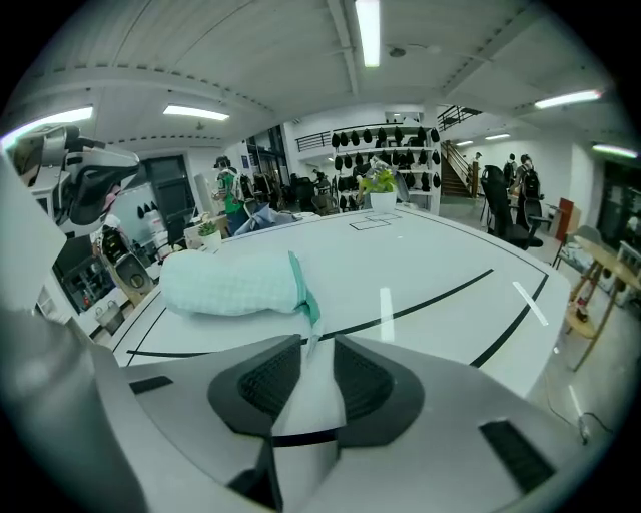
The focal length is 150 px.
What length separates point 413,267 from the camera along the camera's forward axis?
19.9 centimetres

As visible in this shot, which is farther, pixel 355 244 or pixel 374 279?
pixel 355 244

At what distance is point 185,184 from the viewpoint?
2847mm

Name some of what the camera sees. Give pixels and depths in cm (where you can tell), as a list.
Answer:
- pouch (230, 286)
- table (421, 262): 20.4 cm

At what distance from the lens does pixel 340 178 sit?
8.619 ft

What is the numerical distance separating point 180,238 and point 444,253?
10.626 feet

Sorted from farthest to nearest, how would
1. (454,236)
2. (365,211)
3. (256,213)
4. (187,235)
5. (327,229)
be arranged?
(187,235) > (256,213) > (365,211) > (327,229) > (454,236)

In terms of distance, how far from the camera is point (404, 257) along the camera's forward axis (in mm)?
225

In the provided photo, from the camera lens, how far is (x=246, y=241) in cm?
42.9

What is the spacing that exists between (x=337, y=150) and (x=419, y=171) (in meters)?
1.539

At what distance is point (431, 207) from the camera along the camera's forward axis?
102.60 inches

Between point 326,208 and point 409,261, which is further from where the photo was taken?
point 326,208

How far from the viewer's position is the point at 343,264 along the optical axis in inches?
9.47

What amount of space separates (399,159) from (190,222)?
12.513ft

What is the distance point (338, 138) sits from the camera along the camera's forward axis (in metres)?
2.268

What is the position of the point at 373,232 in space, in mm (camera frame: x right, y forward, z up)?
(131, 329, 64)

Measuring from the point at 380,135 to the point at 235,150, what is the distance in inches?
161.79

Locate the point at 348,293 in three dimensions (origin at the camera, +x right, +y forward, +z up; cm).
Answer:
(4.0, 18.1, -3.9)
